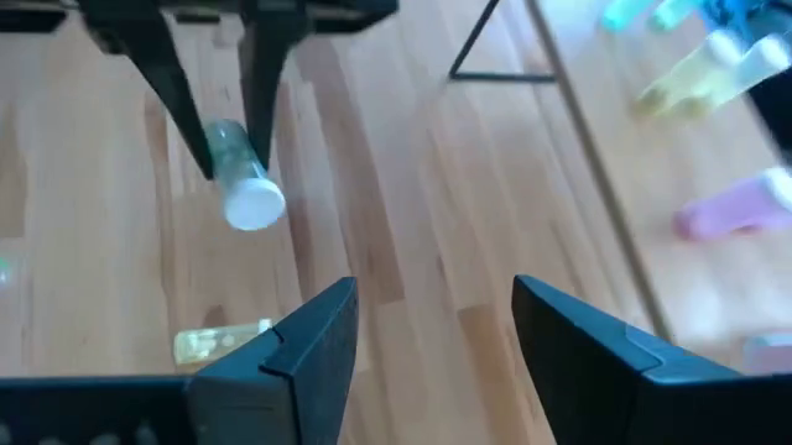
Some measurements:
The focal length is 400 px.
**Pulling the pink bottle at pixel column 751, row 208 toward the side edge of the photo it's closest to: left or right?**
right

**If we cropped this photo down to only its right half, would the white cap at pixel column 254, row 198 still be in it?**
no

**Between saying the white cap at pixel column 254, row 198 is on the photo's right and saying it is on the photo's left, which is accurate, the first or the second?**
the second

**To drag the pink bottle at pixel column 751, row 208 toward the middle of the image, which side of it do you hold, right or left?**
left

